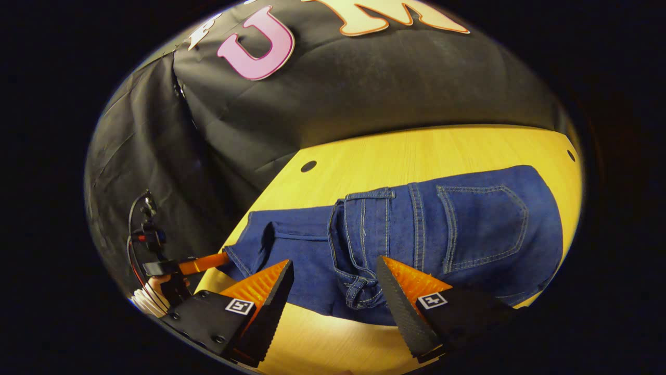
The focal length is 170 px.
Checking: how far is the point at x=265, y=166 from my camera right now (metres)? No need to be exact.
0.70
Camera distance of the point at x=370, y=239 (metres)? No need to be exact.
0.20
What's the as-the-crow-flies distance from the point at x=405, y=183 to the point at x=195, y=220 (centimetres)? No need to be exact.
81
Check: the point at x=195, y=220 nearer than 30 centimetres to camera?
No
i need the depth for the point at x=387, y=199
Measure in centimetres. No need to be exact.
22
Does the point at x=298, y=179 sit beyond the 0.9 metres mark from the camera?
No
